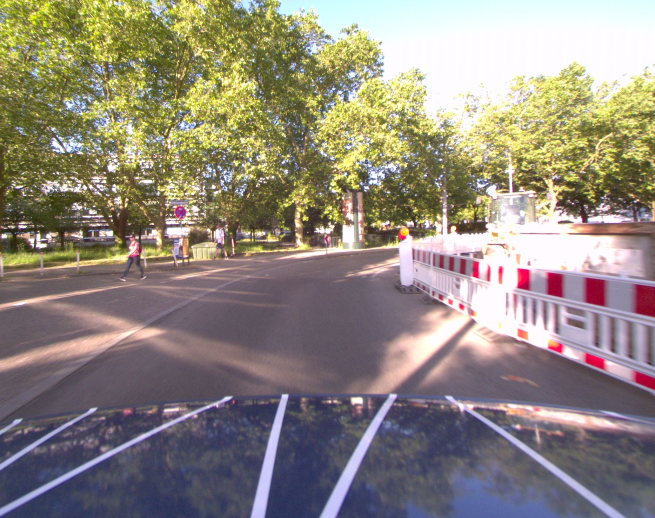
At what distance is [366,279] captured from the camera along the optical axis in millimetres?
10671

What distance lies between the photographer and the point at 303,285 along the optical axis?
9.69 metres

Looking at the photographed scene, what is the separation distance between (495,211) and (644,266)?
8713mm

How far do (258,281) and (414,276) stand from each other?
4840 mm

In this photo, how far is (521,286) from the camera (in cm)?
423

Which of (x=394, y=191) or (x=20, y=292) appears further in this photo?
(x=394, y=191)

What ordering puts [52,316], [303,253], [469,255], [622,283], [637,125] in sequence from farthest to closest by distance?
[637,125] > [303,253] > [469,255] > [52,316] > [622,283]

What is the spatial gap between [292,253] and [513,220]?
39.9 feet

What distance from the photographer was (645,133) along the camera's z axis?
24833 millimetres

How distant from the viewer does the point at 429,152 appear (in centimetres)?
1991

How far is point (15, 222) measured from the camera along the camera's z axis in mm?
38732

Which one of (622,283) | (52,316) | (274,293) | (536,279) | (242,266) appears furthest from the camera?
(242,266)

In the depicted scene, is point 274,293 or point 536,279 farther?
point 274,293

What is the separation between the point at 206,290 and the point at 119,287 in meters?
3.27

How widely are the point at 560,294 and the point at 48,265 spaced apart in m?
20.8

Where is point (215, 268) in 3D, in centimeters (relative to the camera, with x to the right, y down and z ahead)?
(-507, 44, 1373)

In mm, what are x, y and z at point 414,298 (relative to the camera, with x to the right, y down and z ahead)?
(1875, 871, 7659)

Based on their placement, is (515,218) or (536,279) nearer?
(536,279)

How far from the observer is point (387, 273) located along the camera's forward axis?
11.9 meters

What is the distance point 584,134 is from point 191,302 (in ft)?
107

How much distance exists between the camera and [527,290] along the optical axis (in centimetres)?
415

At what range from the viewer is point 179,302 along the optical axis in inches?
286

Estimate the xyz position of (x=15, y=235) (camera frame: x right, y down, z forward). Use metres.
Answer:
(-44.08, -3.17, 39.36)
